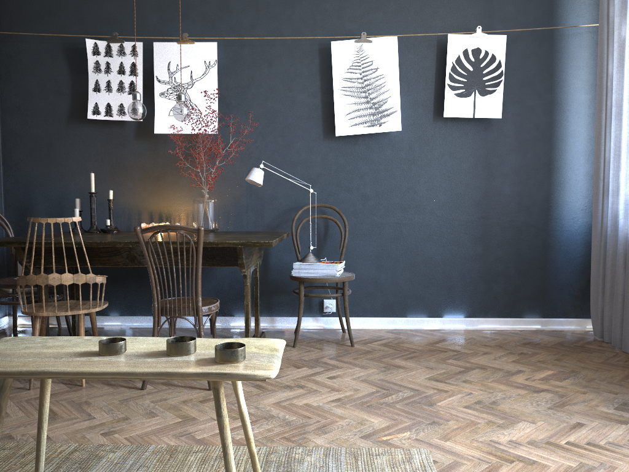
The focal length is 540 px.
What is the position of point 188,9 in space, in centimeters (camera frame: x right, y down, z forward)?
(-91, -170, 394)

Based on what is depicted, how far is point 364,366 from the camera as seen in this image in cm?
307

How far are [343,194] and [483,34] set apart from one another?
1.47 metres

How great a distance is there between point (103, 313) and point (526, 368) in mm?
2985

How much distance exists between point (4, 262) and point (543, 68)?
4.21 m

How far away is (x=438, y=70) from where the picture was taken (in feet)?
12.8

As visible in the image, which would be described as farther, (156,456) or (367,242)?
(367,242)

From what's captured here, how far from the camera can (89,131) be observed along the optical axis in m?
4.03

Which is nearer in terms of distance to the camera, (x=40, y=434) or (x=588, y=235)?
(x=40, y=434)

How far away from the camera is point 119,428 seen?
7.27 feet

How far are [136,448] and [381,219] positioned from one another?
2472 mm

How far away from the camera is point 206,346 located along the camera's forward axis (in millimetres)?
1380

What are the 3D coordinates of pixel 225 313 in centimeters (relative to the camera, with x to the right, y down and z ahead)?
(-67, 51, 409)

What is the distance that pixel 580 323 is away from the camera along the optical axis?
3.97m

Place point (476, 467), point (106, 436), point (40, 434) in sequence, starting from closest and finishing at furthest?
point (40, 434) → point (476, 467) → point (106, 436)

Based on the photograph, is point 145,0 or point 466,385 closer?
point 466,385

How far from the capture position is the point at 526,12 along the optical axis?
12.7ft

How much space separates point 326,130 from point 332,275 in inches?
44.0

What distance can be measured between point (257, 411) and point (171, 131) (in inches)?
89.6

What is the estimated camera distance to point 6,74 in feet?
13.2

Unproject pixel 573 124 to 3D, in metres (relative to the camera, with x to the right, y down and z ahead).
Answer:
(1.85, -0.86, 3.90)

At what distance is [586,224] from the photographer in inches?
155

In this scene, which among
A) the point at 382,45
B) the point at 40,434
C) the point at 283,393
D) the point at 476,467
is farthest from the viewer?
the point at 382,45
